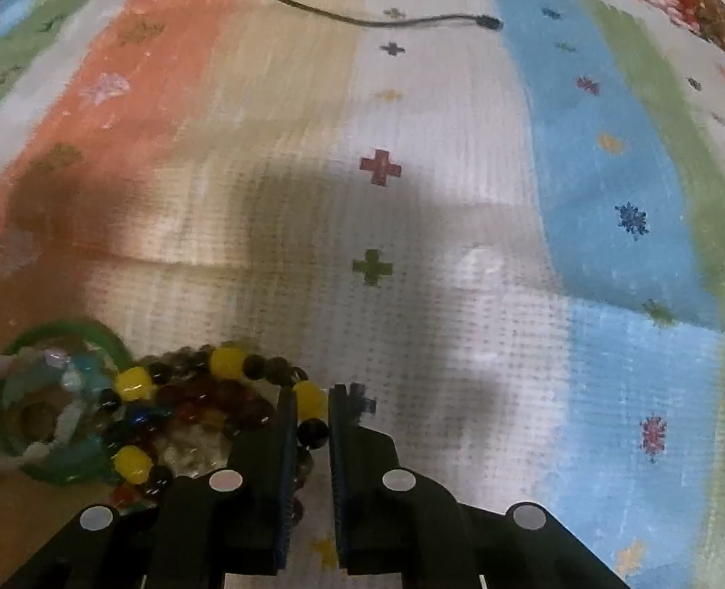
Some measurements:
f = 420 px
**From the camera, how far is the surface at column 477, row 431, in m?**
Roughly 0.149 m

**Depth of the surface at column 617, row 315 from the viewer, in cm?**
Roughly 16.5 cm

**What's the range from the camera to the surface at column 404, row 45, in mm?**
Roughly 242 mm

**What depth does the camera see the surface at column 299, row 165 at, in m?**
Roughly 0.193 m

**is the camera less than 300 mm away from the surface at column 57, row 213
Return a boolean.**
True

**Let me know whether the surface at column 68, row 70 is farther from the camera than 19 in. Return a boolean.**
False

